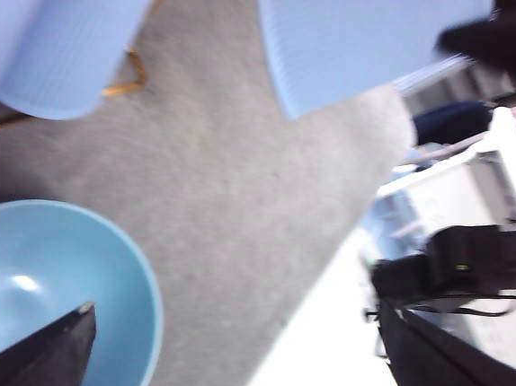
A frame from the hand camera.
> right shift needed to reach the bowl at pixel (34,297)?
no
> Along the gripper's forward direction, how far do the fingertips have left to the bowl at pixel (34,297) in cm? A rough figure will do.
~10 cm
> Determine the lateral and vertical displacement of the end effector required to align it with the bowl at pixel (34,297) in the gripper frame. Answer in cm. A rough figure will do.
left 12 cm and down 5 cm
